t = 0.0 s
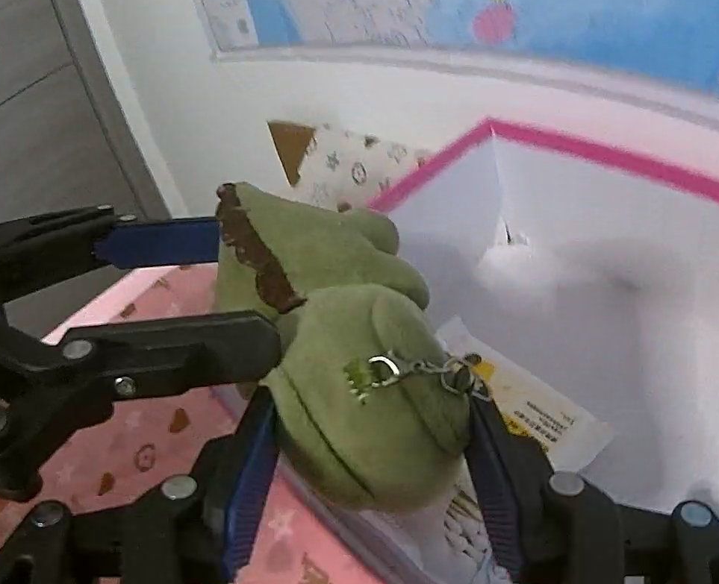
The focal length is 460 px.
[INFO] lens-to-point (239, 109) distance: 60 centimeters.
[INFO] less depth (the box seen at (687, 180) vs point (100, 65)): The box seen at (687, 180).
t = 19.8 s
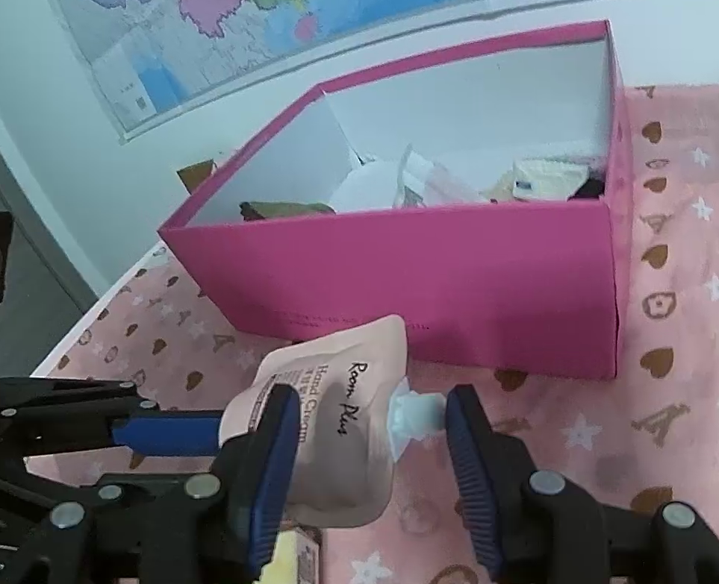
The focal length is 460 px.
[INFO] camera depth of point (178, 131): 60 centimeters.
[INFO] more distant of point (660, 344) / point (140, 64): Point (140, 64).
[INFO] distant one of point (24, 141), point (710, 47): Point (24, 141).
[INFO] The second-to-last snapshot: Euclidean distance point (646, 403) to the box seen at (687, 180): 13 centimeters.
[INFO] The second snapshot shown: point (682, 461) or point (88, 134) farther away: Point (88, 134).
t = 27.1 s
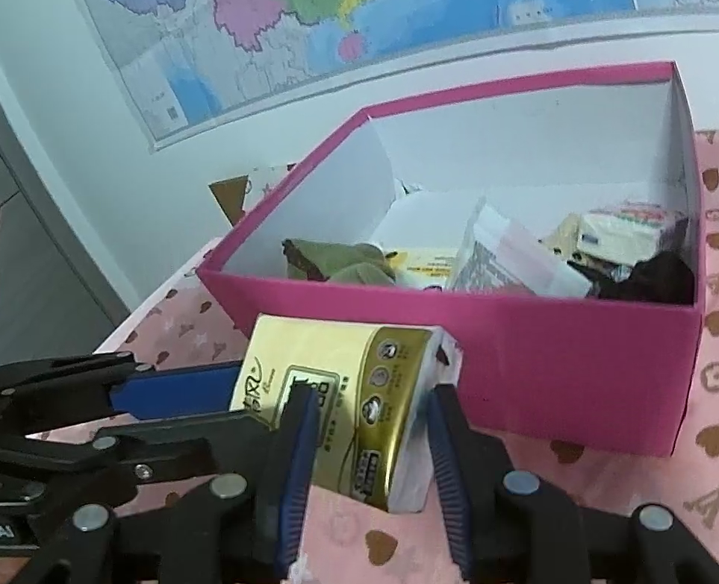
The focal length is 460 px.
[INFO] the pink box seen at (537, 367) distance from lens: 16 centimeters.
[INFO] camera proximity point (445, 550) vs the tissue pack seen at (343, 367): The tissue pack seen at (343, 367).
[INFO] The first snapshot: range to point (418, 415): 10 centimeters.
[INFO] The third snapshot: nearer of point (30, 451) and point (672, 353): Point (30, 451).
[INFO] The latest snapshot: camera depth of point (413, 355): 12 centimeters.
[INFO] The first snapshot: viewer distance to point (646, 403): 23 centimeters.
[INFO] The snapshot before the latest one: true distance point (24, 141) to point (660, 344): 129 centimeters.
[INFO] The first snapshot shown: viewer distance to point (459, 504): 20 centimeters.
